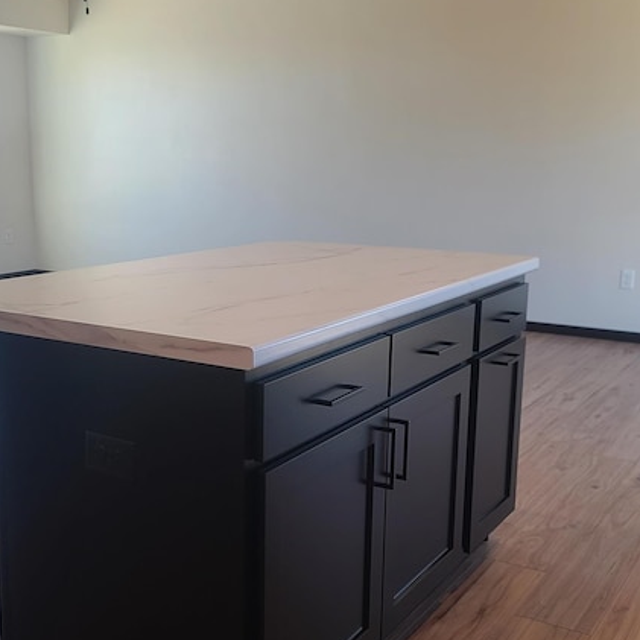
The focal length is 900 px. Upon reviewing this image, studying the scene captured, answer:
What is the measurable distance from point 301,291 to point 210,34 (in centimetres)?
551

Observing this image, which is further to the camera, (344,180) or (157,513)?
(344,180)

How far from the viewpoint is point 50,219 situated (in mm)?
8025

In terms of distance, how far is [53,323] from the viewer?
156 centimetres

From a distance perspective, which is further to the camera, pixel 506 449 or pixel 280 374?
pixel 506 449

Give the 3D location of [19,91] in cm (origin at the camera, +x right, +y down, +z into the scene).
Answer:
(-264, -200, 782)

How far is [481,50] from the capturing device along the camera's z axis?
5.90m

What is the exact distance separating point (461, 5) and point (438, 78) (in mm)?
472

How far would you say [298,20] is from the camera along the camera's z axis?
6.54 meters

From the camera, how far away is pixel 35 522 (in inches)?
67.9

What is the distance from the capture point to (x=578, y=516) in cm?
302

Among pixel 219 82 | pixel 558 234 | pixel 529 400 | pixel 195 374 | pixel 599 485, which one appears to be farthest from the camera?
pixel 219 82

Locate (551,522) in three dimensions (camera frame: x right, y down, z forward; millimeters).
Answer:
(762, 668, 2967)

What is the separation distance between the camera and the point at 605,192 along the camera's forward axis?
223 inches

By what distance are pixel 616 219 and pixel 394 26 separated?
1982mm

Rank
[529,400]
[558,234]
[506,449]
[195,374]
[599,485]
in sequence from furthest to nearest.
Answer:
[558,234] > [529,400] > [599,485] > [506,449] > [195,374]

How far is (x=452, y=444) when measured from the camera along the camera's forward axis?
2.27m

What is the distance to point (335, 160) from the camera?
658 centimetres

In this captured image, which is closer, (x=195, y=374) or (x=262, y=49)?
(x=195, y=374)

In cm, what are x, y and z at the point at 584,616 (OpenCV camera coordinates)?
(69, 78, 236)

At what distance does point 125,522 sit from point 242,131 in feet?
18.5

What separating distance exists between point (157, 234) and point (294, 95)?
1730 mm

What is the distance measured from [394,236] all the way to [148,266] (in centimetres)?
424
